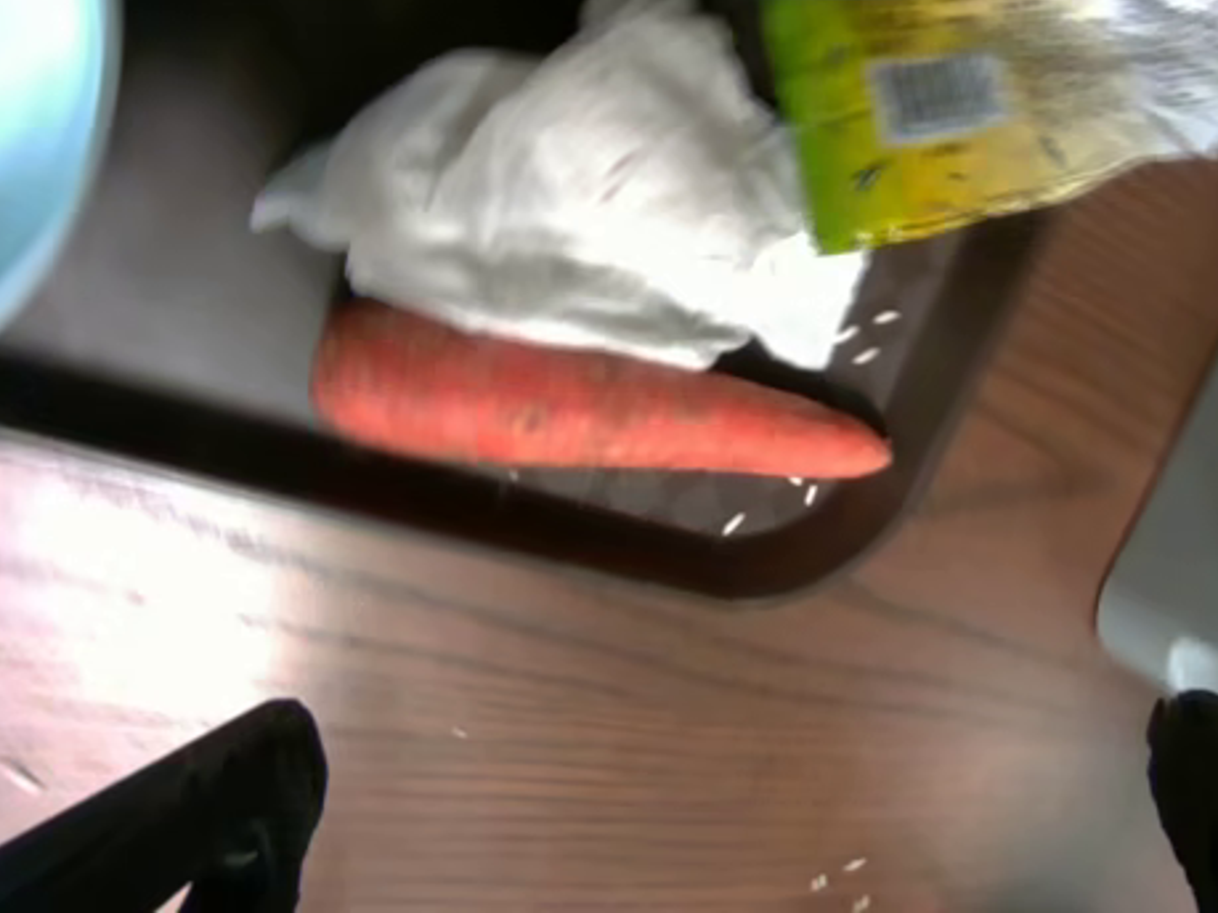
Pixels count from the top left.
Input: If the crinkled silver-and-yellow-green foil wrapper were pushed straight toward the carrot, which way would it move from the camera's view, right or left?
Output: Left
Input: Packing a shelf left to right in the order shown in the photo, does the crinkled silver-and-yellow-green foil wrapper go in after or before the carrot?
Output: After
